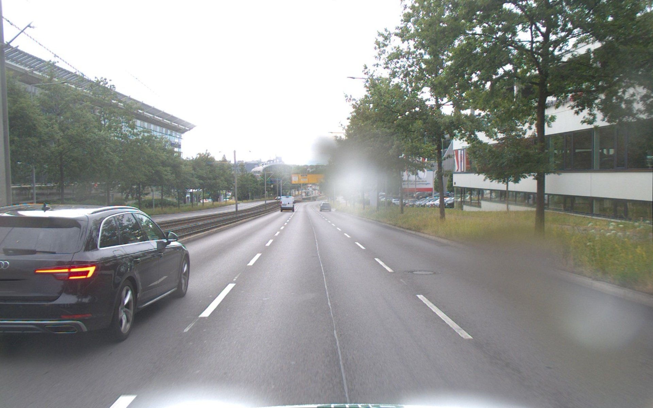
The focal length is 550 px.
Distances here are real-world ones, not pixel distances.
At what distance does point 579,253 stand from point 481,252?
14.5 feet

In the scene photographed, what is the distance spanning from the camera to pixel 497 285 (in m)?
10.1

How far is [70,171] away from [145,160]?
15.3 metres

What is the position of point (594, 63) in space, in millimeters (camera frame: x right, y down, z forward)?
(7741, -3857, 16168)

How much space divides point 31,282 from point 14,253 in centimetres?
25

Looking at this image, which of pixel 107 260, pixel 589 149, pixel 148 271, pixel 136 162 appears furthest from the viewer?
pixel 136 162

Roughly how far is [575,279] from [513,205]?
123ft

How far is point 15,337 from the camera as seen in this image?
4217 millimetres

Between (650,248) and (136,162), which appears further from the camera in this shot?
(136,162)

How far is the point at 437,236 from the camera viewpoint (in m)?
22.2

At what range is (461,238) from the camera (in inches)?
764

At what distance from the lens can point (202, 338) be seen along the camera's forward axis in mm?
6131

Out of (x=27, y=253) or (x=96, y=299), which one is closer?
(x=27, y=253)

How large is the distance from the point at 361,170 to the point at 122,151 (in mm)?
26719

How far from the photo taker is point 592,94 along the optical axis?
14080 millimetres

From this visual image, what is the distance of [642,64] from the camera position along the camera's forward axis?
13.7 meters

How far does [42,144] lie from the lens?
1708 inches

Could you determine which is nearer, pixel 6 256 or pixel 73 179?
pixel 6 256

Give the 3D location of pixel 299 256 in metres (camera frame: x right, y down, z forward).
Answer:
(-0.91, 1.49, 15.31)

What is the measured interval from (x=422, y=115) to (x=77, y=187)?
47.9 metres

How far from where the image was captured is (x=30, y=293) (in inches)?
171

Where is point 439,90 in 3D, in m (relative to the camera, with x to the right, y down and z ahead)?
(3.05, -2.97, 15.55)

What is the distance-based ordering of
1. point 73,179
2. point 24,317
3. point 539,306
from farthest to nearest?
point 73,179, point 539,306, point 24,317
